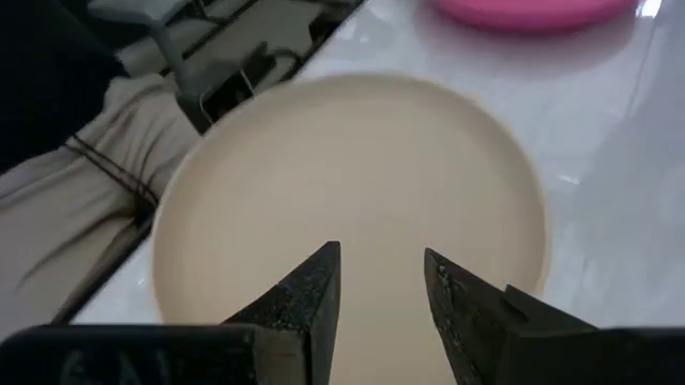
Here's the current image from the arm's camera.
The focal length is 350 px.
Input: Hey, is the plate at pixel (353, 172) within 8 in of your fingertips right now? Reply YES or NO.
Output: YES
